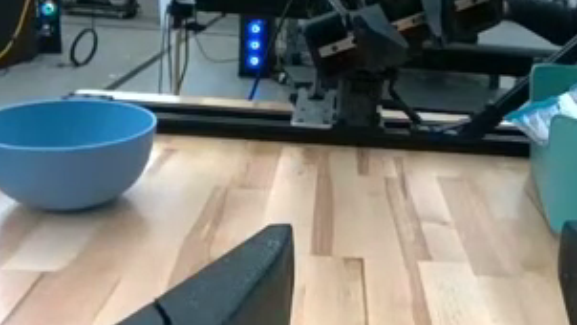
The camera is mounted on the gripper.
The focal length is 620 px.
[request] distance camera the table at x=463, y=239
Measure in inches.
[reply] Somewhere near 21.3 inches.
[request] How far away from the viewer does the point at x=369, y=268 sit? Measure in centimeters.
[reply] That's 48.9 centimeters.
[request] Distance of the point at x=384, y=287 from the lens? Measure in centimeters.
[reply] 46.1 centimeters, roughly.
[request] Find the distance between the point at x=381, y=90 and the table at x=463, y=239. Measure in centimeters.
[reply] Roughly 28.1 centimeters in a straight line.
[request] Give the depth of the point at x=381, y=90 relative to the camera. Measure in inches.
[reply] Around 30.3 inches.
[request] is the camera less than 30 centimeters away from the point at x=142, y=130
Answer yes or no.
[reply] no
